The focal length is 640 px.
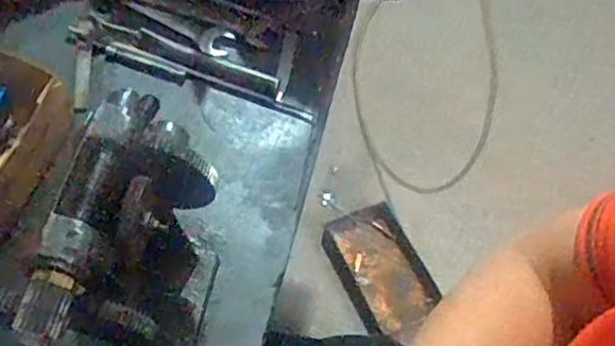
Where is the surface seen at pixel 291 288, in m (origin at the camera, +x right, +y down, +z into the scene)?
(-0.027, 0.195, 1.081)

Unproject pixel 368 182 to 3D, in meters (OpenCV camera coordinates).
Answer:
(0.108, 0.016, 1.147)

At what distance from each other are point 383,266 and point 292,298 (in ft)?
0.555

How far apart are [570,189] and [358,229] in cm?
36.5

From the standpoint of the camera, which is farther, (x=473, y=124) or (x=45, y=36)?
(x=473, y=124)

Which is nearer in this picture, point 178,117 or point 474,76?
point 178,117

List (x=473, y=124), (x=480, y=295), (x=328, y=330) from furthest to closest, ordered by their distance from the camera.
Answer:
(x=473, y=124) > (x=328, y=330) > (x=480, y=295)

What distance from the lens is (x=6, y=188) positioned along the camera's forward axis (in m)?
0.464

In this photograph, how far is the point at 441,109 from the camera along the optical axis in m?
1.219

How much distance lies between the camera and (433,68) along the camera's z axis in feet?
3.762

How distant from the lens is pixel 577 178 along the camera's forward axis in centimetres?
107.1

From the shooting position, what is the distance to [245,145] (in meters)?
0.537

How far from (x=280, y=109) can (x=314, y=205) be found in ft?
2.048

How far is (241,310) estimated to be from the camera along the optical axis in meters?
0.470

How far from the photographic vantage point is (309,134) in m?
0.552

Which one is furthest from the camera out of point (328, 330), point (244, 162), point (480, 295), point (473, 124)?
point (473, 124)

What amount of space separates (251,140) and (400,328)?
625mm

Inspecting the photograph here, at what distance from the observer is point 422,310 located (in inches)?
42.17

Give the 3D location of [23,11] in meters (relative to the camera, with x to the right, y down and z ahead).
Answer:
(-0.254, -0.145, 0.577)

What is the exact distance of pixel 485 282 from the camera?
1.213ft

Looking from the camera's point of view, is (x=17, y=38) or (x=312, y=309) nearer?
(x=17, y=38)

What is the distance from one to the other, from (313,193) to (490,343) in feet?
2.762

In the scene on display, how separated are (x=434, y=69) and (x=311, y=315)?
482 millimetres
